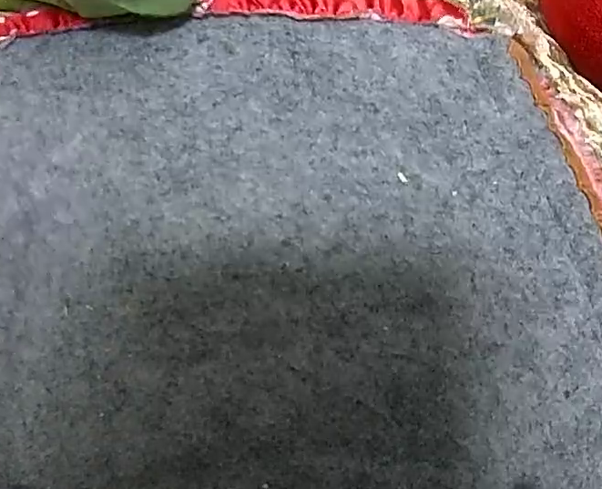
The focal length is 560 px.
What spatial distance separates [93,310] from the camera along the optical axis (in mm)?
116

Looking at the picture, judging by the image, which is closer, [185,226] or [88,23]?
[185,226]

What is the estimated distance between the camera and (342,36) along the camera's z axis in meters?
0.169

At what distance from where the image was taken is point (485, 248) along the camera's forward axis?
133 millimetres

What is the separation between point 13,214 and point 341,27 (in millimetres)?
113

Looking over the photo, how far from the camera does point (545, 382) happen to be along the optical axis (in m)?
0.114

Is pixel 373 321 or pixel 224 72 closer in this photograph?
pixel 373 321

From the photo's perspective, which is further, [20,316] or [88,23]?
[88,23]

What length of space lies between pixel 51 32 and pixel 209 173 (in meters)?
0.082

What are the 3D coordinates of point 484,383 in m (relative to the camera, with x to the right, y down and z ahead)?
(0.040, 0.029, 0.113)

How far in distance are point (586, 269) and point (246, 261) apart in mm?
86

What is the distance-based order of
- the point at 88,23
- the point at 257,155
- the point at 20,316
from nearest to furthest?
the point at 20,316
the point at 257,155
the point at 88,23

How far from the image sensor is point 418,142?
0.492 feet

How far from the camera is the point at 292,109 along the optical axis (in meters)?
0.151

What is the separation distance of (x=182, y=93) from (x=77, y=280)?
0.062 m

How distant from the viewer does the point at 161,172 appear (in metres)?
0.137

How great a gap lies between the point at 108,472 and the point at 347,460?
0.153 ft

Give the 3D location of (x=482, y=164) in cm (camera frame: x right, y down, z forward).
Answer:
(4.9, -2.3, 14.9)

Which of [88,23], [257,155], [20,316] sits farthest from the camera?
[88,23]

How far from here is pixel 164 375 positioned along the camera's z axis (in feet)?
0.359

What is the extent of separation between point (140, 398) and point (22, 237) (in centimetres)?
5.2

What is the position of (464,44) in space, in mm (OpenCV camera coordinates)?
(54, -68, 174)

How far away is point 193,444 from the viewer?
0.102 meters
